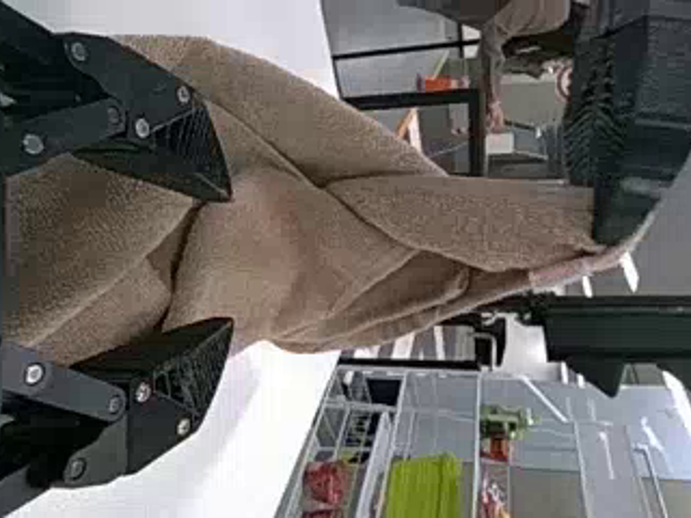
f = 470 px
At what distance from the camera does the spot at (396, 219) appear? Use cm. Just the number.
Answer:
20.5
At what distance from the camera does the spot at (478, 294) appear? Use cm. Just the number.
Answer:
22.4
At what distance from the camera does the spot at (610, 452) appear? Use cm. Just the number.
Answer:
154.2
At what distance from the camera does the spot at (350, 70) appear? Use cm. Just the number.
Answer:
333.3
